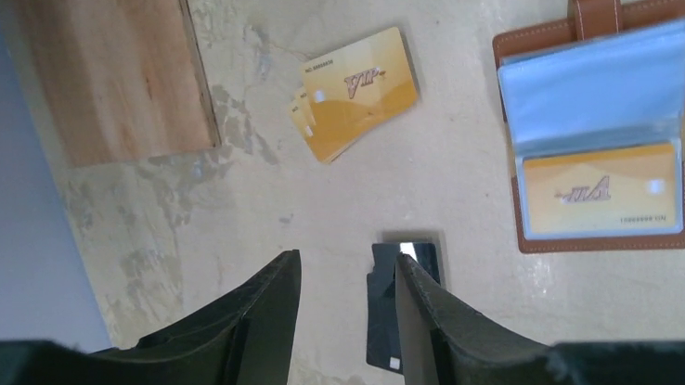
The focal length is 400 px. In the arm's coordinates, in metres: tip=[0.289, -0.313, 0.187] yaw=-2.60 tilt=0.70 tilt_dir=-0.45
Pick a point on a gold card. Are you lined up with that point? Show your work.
Gold card: pixel (600, 194)
Where the gripper would land if lowered straight down: (450, 169)
Gap right in the picture ≈ 0.100 m
Gap up in the picture ≈ -0.005 m
Picture right, in the arm's axes = (cos(yaw), sin(yaw)) = (cos(-2.60), sin(-2.60)) = (-0.857, -0.516)
Picture up, in the arm's axes = (-sin(yaw), cos(yaw)) = (0.516, -0.857)
Move = gap right · picture right + gap up · picture up = 0.100 · (-0.857, -0.516) + (-0.005) · (0.516, -0.857) = (-0.088, -0.047) m
Target = tip + move = (0.289, -0.313) + (-0.088, -0.047) = (0.201, -0.360) m
Length of the move = √((-0.088)² + (-0.047)²) = 0.100 m
Lined up (within 0.02 m)? 0.100 ≥ 0.02, so no
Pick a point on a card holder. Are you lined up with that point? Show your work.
Card holder: pixel (622, 46)
Where the gripper would land if lowered straight down: (450, 169)
Gap right in the picture ≈ 0.095 m
Gap up in the picture ≈ 0.083 m
Picture right, in the arm's axes = (cos(yaw), sin(yaw)) = (cos(-2.60), sin(-2.60)) = (-0.857, -0.516)
Picture up, in the arm's axes = (-sin(yaw), cos(yaw)) = (0.516, -0.857)
Move = gap right · picture right + gap up · picture up = 0.095 · (-0.857, -0.516) + 0.083 · (0.516, -0.857) = (-0.039, -0.120) m
Target = tip + move = (0.289, -0.313) + (-0.039, -0.120) = (0.250, -0.433) m
Length of the move = √((-0.039)² + (-0.120)²) = 0.126 m
Lined up (within 0.02 m)? 0.126 ≥ 0.02, so no
